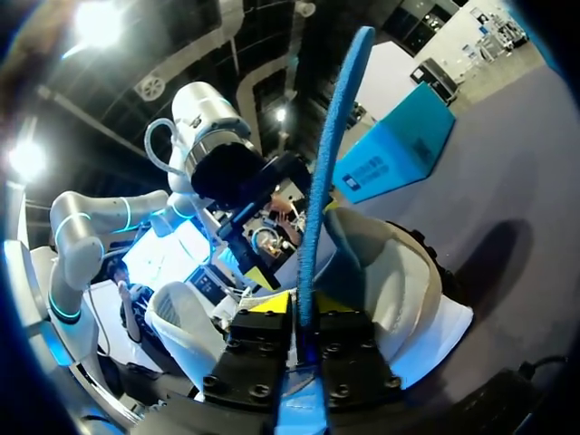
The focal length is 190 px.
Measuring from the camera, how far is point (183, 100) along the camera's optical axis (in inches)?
8.81

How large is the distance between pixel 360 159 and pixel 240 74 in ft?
20.973

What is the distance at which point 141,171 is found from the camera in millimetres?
4309

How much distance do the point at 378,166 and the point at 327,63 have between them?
744.7cm

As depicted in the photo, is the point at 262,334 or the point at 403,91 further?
the point at 403,91

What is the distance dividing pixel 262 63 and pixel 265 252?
230.04 inches

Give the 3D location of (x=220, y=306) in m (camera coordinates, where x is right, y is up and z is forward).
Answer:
(-1.915, -1.960, 3.862)

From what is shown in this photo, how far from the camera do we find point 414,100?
31.5 cm

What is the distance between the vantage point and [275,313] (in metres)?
0.085

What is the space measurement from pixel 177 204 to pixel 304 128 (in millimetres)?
8068

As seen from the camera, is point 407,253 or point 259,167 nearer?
point 407,253

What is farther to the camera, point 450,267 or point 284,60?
point 284,60

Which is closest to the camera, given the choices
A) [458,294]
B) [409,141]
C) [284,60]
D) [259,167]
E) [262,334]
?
[262,334]

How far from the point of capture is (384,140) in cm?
32.2

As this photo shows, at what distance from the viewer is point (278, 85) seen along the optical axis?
221.48 inches

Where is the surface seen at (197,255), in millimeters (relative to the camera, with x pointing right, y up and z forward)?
(-1030, -314, 1643)

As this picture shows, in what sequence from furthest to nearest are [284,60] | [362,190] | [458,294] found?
[284,60]
[362,190]
[458,294]

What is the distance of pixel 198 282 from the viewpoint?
4224mm

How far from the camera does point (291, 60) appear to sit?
480.5 centimetres

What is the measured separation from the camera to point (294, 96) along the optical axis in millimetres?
6437

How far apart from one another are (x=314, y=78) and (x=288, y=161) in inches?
317.58

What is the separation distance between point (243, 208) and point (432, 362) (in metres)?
0.231

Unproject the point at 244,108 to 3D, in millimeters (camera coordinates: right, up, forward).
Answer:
(-2087, 4097, 5709)
